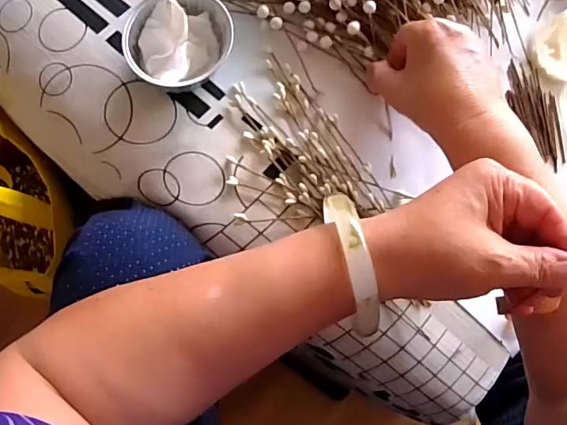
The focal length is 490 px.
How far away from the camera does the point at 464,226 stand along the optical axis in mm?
218

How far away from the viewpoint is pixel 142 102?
14.17 inches

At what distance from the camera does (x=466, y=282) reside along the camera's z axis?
0.222m

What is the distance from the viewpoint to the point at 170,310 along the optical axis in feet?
0.777

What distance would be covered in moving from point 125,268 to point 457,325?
269 mm

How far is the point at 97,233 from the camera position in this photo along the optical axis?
11.68 inches

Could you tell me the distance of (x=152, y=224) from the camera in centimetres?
31.4

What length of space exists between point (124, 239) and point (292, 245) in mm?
115

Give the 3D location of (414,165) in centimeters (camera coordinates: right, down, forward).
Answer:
(10.8, -3.9, 38.9)

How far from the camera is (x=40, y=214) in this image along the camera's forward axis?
423mm

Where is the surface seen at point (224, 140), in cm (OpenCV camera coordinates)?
(-4.5, -5.4, 36.5)

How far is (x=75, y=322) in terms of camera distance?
0.787ft

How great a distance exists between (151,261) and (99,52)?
7.20 inches

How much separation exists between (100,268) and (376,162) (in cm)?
22.9

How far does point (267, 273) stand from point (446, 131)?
154 mm

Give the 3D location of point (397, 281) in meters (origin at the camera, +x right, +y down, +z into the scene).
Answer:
(0.055, 0.034, 0.229)

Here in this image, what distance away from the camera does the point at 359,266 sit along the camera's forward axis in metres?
0.230
